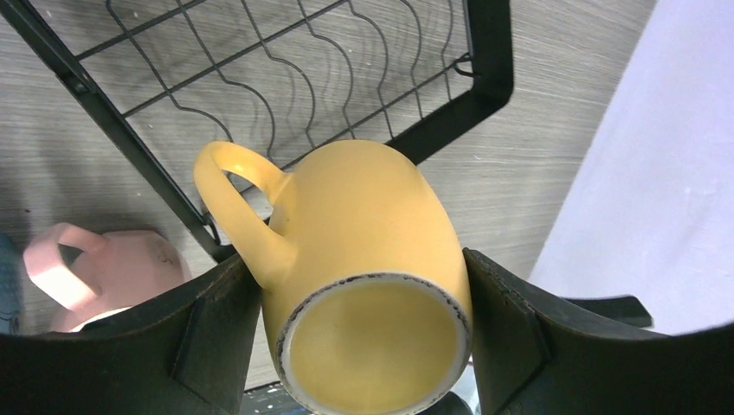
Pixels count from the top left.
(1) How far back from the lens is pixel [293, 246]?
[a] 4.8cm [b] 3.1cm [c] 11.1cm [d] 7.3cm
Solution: c
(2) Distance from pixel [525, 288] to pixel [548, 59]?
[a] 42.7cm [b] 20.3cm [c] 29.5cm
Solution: a
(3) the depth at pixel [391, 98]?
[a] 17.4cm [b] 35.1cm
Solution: b
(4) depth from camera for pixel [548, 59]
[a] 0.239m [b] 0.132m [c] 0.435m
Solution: c
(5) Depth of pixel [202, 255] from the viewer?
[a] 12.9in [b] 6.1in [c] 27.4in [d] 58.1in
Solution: a
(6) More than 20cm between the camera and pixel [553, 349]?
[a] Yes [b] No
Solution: b
